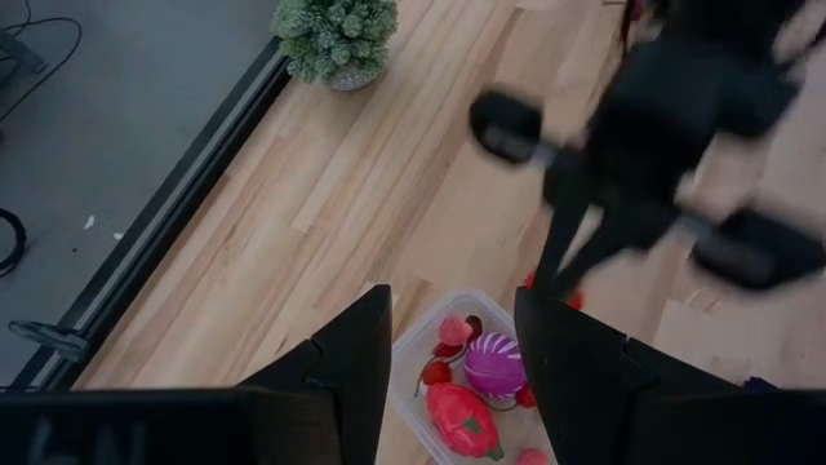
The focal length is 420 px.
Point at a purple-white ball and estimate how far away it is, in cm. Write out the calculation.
Pixel: (494, 370)
Endpoints: (485, 335), (501, 397)
Apparent span = √((501 - 485)² + (397 - 335)²) = 64 px
Actual span ≈ 5.2 cm
Distance from the camera = focal length × actual span / apparent span = 420 × 5.2 / 64 = 34.1 cm
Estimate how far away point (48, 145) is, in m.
1.898
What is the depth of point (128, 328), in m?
0.473
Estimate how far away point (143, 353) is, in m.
0.458
